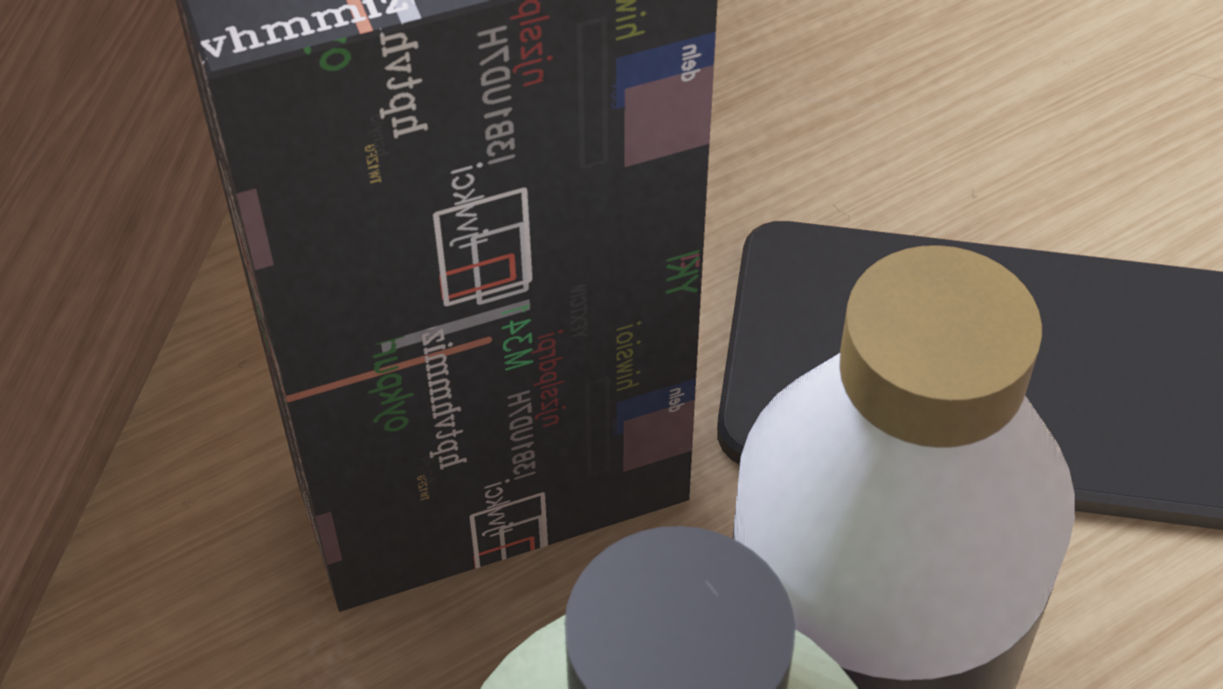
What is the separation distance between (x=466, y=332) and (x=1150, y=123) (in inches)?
9.73

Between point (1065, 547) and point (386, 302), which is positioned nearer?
point (1065, 547)

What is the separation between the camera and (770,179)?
51.9cm

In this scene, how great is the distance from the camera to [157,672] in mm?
430

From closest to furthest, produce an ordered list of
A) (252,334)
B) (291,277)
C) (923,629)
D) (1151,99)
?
(923,629), (291,277), (252,334), (1151,99)

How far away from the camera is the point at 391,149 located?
32.6cm

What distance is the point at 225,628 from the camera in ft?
1.43

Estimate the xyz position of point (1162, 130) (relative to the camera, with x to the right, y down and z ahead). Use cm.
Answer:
(15.5, -6.0, 53.0)

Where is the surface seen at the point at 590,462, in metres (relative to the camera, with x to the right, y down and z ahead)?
(-0.005, 0.027, 0.427)

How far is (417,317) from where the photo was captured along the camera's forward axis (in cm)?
36.4

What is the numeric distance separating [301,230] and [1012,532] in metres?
0.13

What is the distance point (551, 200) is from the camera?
35.2 centimetres

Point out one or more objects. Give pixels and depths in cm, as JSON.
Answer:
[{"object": "bottle", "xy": [915, 481], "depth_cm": 30.0}]

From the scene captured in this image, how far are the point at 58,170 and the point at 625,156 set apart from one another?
213 mm

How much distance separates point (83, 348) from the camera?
18.32 inches

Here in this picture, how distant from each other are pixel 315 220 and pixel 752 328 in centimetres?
17.1

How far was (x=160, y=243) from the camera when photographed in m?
0.48

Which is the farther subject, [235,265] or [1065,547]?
[235,265]
